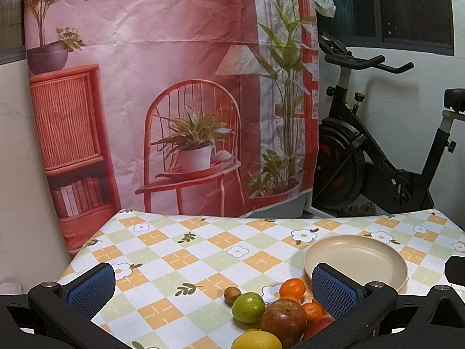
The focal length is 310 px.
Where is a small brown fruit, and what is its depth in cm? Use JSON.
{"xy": [230, 293], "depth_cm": 46.6}
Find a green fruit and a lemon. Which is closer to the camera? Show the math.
Green fruit: at (249, 308), depth: about 41.1 cm
Lemon: at (255, 339), depth: about 33.8 cm
Compare the depths: 33.8 < 41.1
Answer: lemon
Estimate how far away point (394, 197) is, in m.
1.31
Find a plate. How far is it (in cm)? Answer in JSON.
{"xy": [365, 260], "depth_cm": 53.2}
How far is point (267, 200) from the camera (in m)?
1.43
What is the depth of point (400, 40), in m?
1.35
